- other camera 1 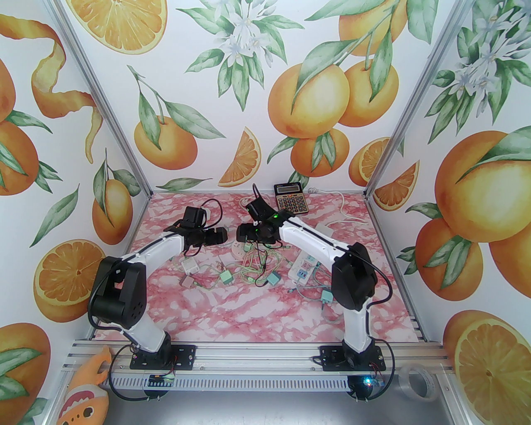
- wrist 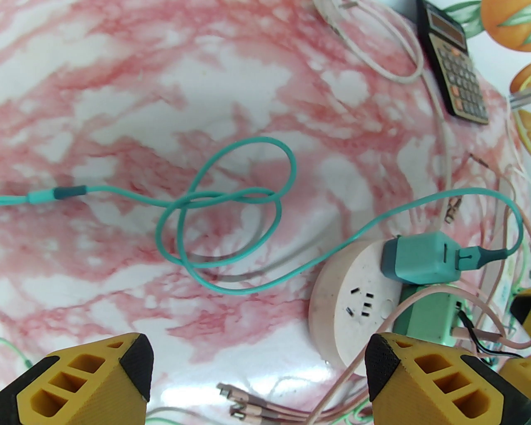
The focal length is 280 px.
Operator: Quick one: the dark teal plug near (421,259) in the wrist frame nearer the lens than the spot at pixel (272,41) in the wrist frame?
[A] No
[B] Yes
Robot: [B]
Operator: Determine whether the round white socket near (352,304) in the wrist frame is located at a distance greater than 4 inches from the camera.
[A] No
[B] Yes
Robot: [B]
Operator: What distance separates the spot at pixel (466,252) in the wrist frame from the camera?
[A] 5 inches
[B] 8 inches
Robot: [A]
